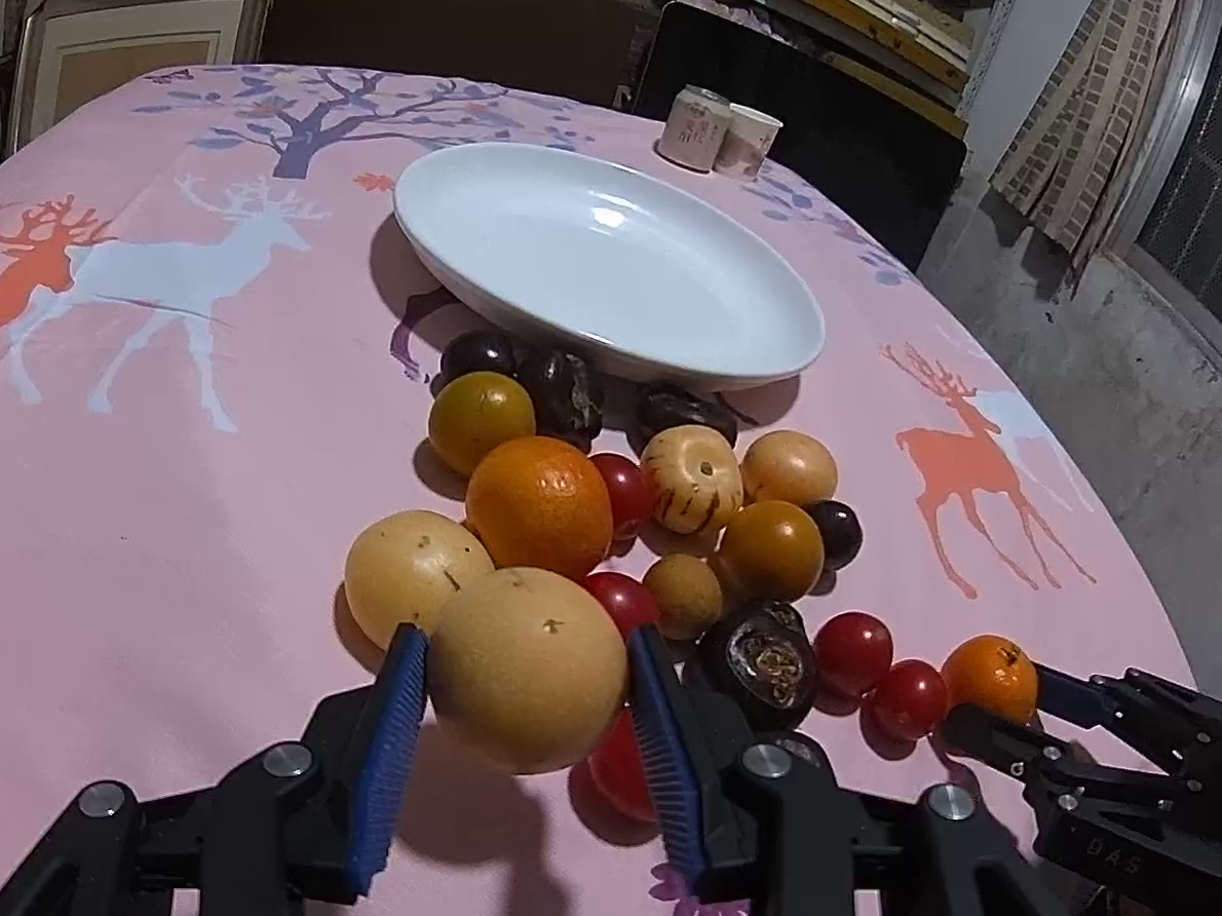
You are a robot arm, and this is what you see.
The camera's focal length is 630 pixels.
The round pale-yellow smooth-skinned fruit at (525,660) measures 3.6 centimetres across.
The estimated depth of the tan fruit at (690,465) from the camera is 21.8 centimetres.
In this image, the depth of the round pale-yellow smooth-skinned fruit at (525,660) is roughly 10.3 centimetres.
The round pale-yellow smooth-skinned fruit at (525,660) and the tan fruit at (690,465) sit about 13.4 centimetres from each other.
